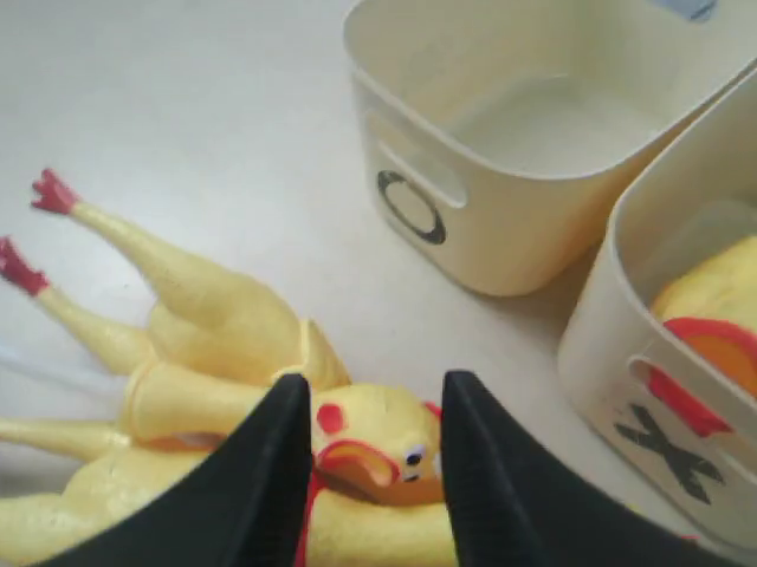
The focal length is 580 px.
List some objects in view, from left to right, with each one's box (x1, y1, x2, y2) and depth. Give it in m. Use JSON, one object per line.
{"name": "yellow rubber chicken", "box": [0, 170, 350, 390], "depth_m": 0.300}
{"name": "yellow rubber chicken", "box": [0, 367, 457, 567], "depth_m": 0.266}
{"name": "yellow rubber chicken", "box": [121, 361, 440, 494], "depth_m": 0.259}
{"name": "beige plastic bin", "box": [345, 0, 757, 295], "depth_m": 0.468}
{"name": "beige plastic bin", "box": [558, 72, 757, 550], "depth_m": 0.385}
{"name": "yellow rubber chicken", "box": [649, 236, 757, 437], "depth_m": 0.243}

